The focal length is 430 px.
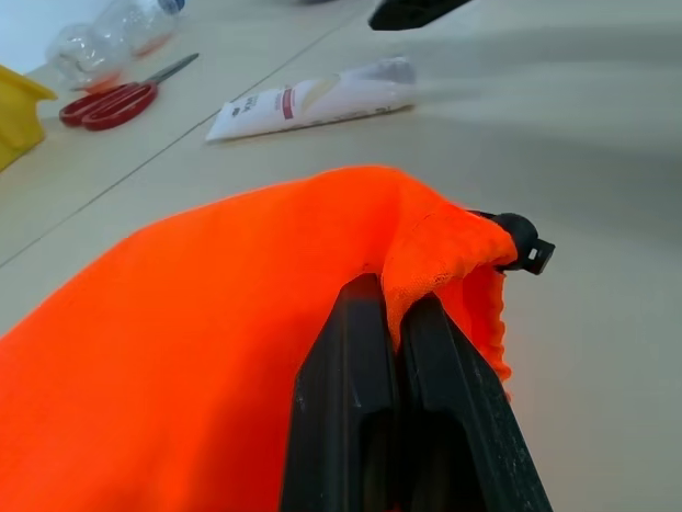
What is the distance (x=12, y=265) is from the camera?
0.26m

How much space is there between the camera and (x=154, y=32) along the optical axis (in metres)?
0.56

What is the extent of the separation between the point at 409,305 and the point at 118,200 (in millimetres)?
271

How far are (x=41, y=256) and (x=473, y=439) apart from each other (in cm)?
28.3

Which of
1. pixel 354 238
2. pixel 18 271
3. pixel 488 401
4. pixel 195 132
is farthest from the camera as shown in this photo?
pixel 195 132

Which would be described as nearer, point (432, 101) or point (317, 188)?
point (317, 188)

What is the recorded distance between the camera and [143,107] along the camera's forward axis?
400mm

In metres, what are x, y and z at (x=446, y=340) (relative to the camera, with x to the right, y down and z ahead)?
(0.016, 0.013, 0.068)

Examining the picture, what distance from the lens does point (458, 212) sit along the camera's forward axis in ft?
0.30

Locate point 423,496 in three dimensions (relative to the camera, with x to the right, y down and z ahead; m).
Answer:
(0.012, 0.035, 0.063)

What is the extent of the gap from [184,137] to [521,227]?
304mm

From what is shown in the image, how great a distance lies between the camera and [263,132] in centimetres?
31.3

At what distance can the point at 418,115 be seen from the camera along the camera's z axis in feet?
0.95

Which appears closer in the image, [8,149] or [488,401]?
[488,401]

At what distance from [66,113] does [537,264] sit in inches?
18.25

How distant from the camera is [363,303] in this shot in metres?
0.07

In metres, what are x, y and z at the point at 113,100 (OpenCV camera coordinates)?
(-0.219, -0.150, 0.414)

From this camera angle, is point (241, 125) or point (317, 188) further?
point (241, 125)

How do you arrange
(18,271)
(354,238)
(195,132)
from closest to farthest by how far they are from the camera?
(354,238), (18,271), (195,132)

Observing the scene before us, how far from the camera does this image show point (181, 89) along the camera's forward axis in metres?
0.42

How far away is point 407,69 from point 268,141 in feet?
0.35

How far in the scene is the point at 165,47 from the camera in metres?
0.53

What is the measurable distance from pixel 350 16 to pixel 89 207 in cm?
35.6
